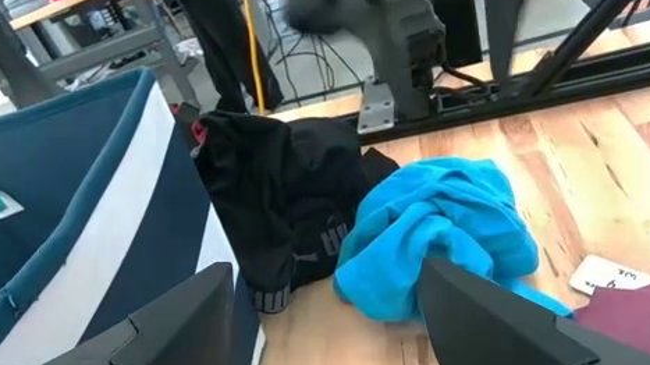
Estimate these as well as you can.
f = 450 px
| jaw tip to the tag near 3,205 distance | 38.0cm |
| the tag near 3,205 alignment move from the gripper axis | left 26.1cm / down 8.0cm |
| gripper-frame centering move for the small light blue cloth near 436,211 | right 9.7cm / down 6.8cm |
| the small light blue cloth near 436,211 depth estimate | 34.0cm |
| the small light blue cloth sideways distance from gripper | right 9.7cm |
